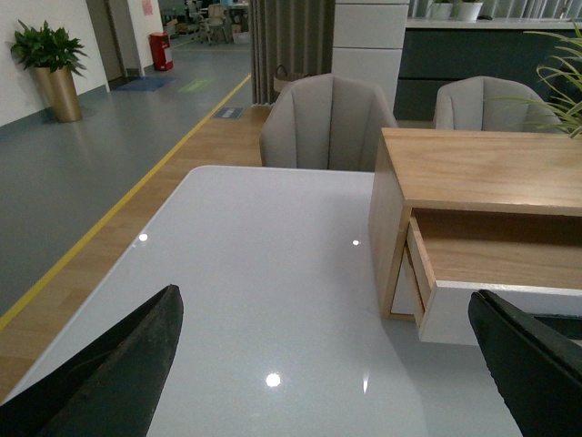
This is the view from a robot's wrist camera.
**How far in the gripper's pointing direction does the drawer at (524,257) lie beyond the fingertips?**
27.8 cm

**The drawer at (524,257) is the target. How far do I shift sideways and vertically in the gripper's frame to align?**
right by 27.3 cm, down by 18.2 cm

